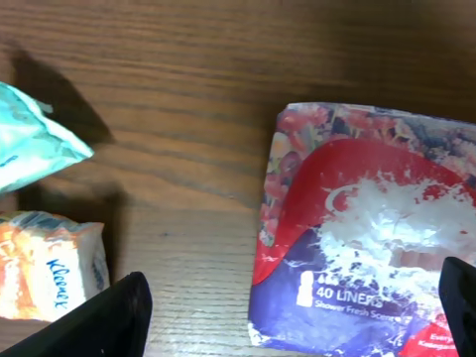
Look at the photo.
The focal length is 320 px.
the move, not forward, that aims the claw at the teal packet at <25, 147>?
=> 0.139m to the left and 0.015m up.
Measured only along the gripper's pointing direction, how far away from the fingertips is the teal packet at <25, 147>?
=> Around 0.088m.
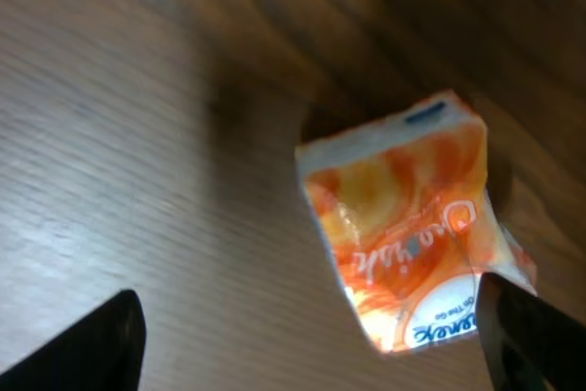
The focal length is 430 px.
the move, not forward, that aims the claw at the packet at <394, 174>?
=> 0.026m to the right and 0.020m up.
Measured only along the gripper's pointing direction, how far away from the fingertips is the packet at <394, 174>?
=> Around 0.034m.
